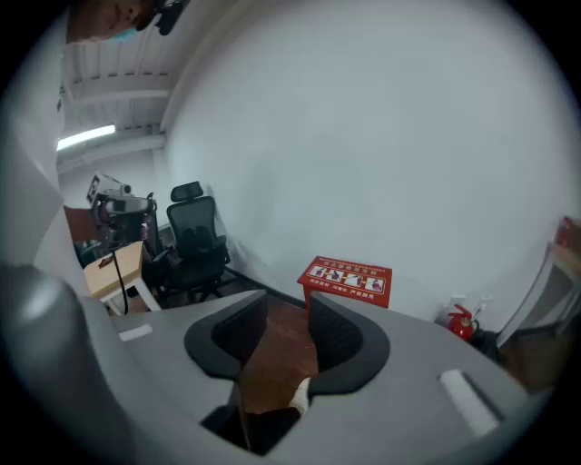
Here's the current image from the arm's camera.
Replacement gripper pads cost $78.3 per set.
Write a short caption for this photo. A gripper's view of a room with a plain pale wall, a black mesh chair and a red box.
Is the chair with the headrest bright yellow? No, it's black.
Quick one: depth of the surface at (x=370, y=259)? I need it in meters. ~0.564 m.
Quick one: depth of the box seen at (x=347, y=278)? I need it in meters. ~0.541 m.
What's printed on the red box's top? White pictograms and lettering
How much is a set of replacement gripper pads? A set of replacement gripper pads costs $78.3.
